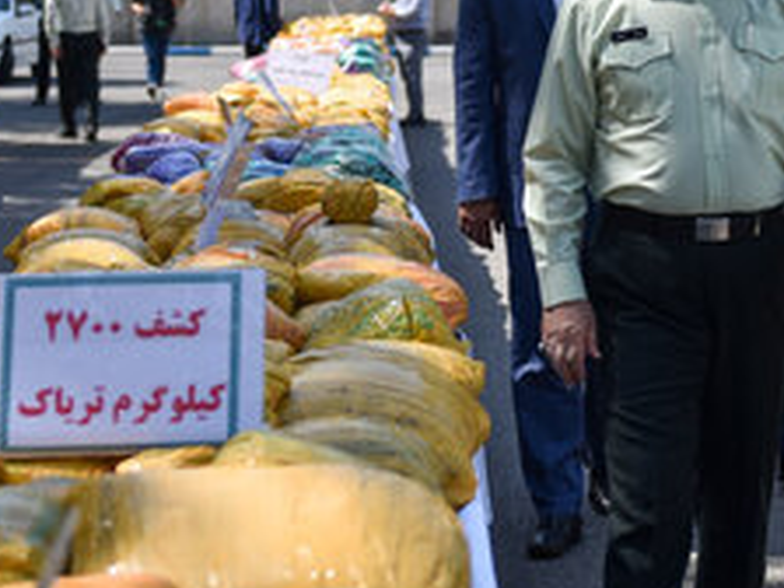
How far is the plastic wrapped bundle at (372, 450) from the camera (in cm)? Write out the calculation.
Endpoints: (293, 422), (473, 500)
Physical size ≈ 33.9 cm
Size in the image = √((473 − 293)² + (500 − 422)²) = 196 px
Focal length ≈ 1970 px
Distance from the camera = focal length × physical size ÷ size in the image = 1970 × 33.9 ÷ 196 = 340.7 cm
